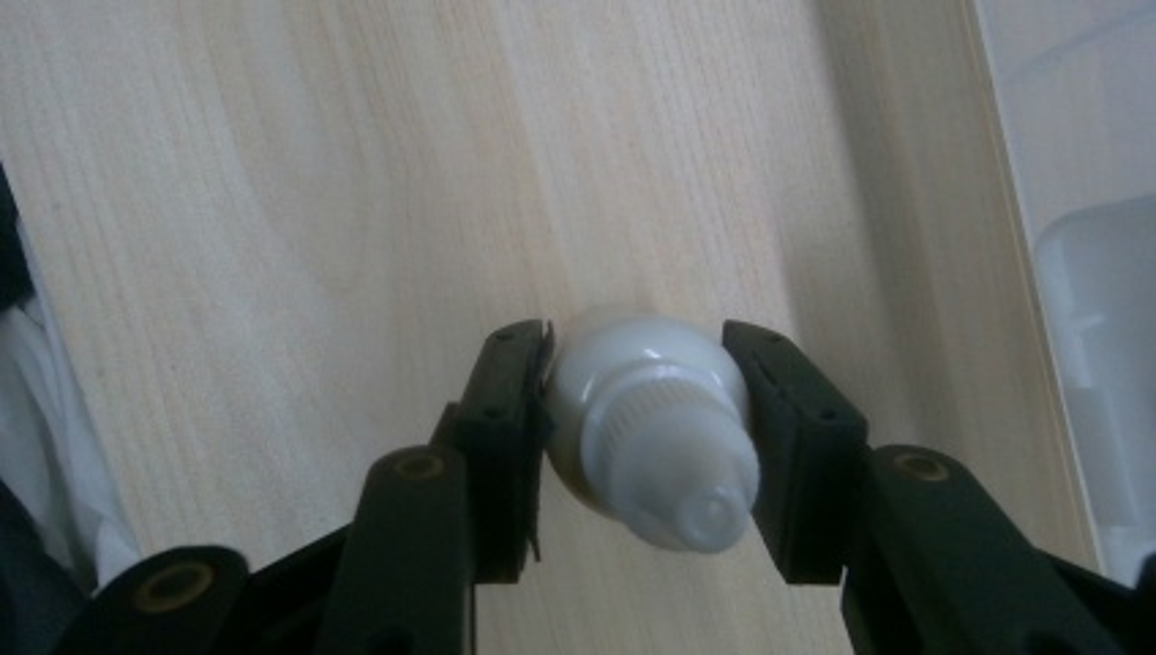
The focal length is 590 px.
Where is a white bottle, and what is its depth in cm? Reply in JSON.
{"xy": [652, 451], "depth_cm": 7.2}
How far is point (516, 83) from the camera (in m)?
0.13
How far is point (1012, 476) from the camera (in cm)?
14.5
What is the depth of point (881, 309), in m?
0.14
